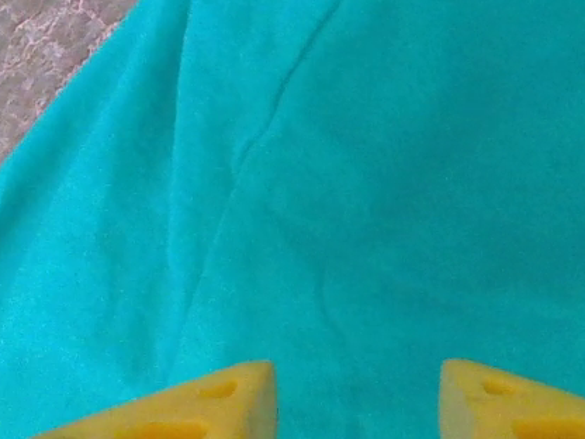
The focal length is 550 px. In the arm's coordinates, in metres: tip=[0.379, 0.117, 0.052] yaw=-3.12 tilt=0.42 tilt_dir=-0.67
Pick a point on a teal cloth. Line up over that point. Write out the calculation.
Teal cloth: at (439, 104)
Where the gripper would land: (403, 311)
Offset right in the picture ≈ 0.007 m
Offset up in the picture ≈ 0.046 m
Picture right, in the arm's axes = (cos(yaw), sin(yaw)) = (cos(-3.12), sin(-3.12)) = (-1.000, -0.022)
Picture up, in the arm's axes = (-sin(yaw), cos(yaw)) = (0.022, -1.000)
Move = offset right × picture right + offset up × picture up = 0.007 × (-1.000, -0.022) + 0.046 × (0.022, -1.000) = (-0.006, -0.046) m
Target = tip + move = (0.379, 0.117) + (-0.006, -0.046) = (0.373, 0.071) m
Distance to move = √((-0.006)² + (-0.046)²) = 0.046 m
Lined up before the move (within 0.02 m)? 0.046 ≥ 0.02, so no
